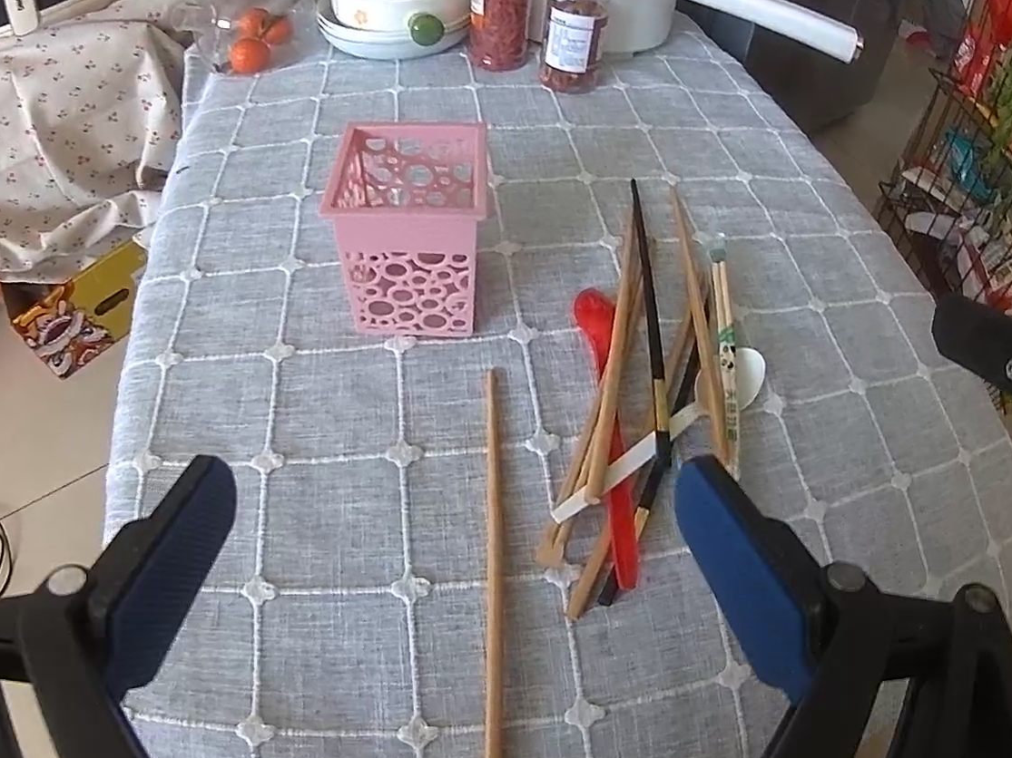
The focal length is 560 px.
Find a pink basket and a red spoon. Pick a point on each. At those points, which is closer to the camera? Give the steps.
Pink basket: pixel (398, 264), depth ≈ 27.9 cm
Red spoon: pixel (591, 305), depth ≈ 32.9 cm
Depths: 27.9 < 32.9
Answer: pink basket
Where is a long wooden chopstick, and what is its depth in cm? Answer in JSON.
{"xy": [495, 460], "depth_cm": 27.0}
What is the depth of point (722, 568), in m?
0.083
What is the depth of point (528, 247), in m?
0.366
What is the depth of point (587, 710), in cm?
18.9
